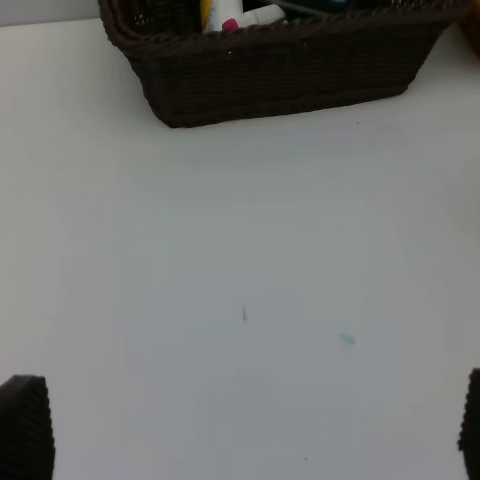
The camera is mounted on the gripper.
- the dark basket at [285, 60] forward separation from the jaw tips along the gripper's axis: 411 millimeters
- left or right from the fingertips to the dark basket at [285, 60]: right
